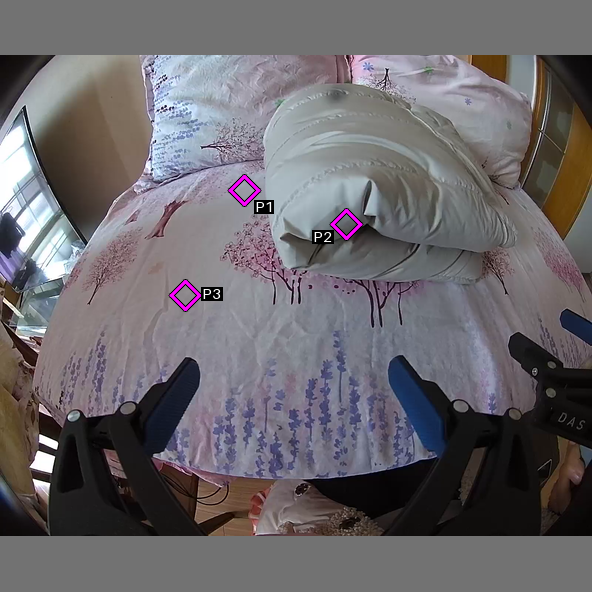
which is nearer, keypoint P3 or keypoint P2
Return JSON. {"result": "keypoint P2"}
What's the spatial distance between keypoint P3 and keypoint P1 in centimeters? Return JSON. {"result_cm": 20.9}
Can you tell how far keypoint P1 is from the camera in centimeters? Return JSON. {"result_cm": 33.9}
